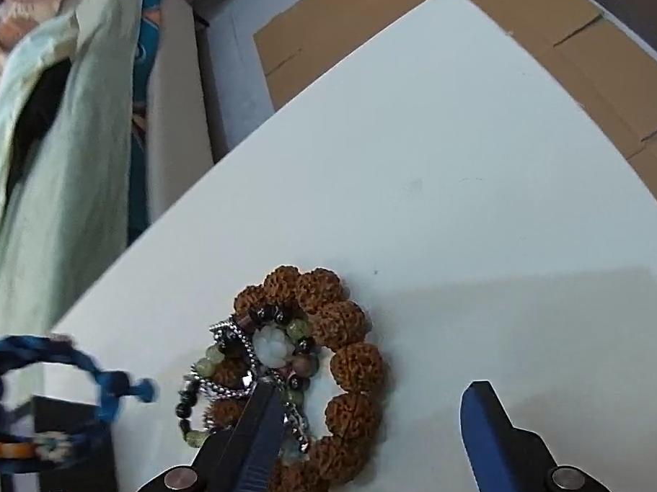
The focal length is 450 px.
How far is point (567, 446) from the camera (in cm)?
12.2
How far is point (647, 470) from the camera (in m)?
0.106
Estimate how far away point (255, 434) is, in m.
0.096
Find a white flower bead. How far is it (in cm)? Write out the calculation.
Position in the image: (272, 344)
Opposite edges: (261, 328), (284, 367)
Apparent size = √((284 - 261)² + (367 - 328)²) = 45 px
Actual size ≈ 1.8 cm
Distance = focal length · actual size / apparent size = 450 · 1.8 / 45 = 18.0 cm
